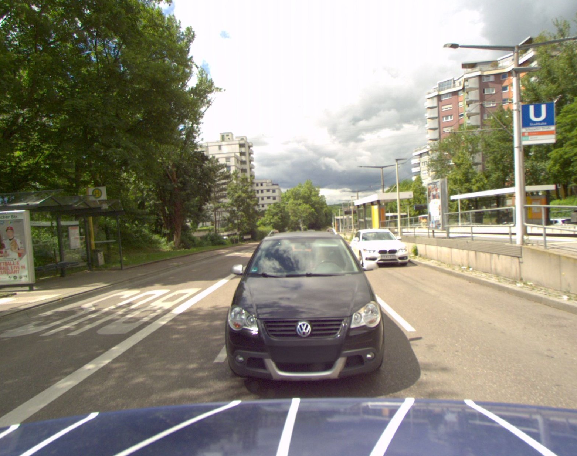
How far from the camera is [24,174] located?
15.8 metres

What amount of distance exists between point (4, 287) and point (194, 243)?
1029 inches

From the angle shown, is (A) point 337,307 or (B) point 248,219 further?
(B) point 248,219

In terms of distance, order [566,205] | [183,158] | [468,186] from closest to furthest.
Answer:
[183,158]
[566,205]
[468,186]

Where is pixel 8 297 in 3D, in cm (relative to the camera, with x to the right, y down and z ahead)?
(-753, 187, 925)

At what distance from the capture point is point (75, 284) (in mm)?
11082

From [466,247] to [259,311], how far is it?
8.70 metres

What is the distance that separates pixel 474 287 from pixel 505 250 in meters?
1.17

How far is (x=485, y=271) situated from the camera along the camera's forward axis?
8.89 m

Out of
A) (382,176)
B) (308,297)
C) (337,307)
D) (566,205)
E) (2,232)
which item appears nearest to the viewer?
(337,307)

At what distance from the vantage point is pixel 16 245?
9.21m

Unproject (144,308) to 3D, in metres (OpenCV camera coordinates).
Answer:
(-3.25, 1.83, 7.71)

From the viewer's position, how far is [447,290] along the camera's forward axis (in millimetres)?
8153

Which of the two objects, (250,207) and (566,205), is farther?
(250,207)

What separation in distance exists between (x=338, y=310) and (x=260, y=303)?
0.81 meters

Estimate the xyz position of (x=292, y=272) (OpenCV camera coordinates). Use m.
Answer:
(0.07, 0.69, 5.17)

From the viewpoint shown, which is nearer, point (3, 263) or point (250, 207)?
point (3, 263)

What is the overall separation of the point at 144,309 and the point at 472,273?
8.77 metres

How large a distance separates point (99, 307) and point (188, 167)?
2152 centimetres

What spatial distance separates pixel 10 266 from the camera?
364 inches

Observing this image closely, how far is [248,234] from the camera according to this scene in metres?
48.2

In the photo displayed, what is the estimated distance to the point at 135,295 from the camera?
30.8 feet

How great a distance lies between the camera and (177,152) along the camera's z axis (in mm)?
27102
